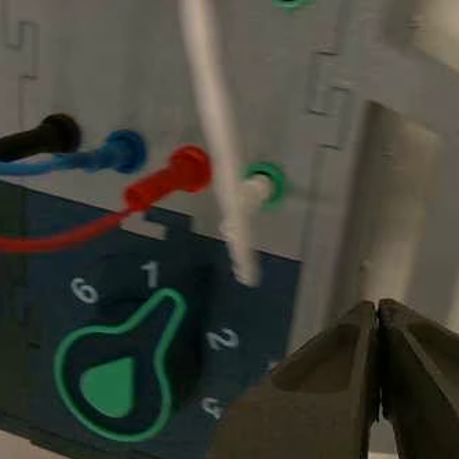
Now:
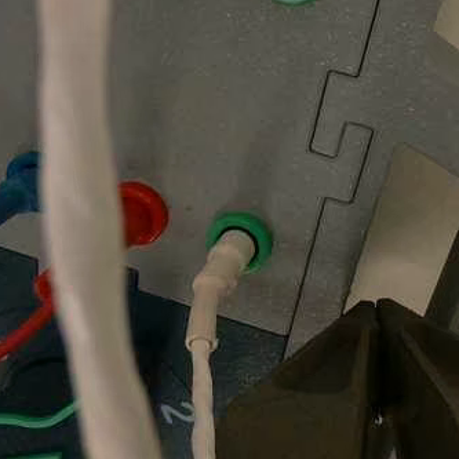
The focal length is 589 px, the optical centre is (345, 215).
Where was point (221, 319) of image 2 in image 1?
[251, 251]
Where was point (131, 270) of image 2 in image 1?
[186, 216]
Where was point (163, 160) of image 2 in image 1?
[209, 128]
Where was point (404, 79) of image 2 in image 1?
[367, 53]
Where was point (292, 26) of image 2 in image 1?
[291, 25]
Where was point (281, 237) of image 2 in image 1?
[292, 180]
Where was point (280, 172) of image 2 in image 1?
[288, 129]
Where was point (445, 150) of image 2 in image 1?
[400, 102]
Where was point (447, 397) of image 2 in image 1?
on the gripper
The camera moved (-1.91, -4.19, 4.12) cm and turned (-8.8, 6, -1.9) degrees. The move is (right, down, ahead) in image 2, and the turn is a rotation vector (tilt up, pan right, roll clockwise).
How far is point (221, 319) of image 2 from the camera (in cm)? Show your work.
Match in image 1: (251, 251)
Lens distortion: small
Without the rotation = (251, 251) rotated by (8.8, -6, 1.9) degrees = (186, 156)
Disparity in y = 156 − 319 = -163 px
Pixels from centre = 156 − 215 = -59 px
Depth = (focal length × move down − pixels from centre × move ahead) / disparity = (589 × (-4.19) − (-59) × 4.12) / (-163) = (-2467.91 − (-243.08)) / (-163) = -2224.83 / (-163) = 13.6 cm
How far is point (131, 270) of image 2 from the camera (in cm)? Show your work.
Match in image 1: (186, 216)
Lens distortion: small
Without the rotation = (186, 216) rotated by (8.8, -6, 1.9) degrees = (117, 117)
Disparity in y = 117 − 270 = -153 px
Pixels from centre = 117 − 215 = -98 px
Depth = (focal length × move down − pixels from centre × move ahead) / disparity = (589 × (-4.19) − (-98) × 4.12) / (-153) = (-2467.91 − (-403.76)) / (-153) = -2064.15 / (-153) = 13.5 cm
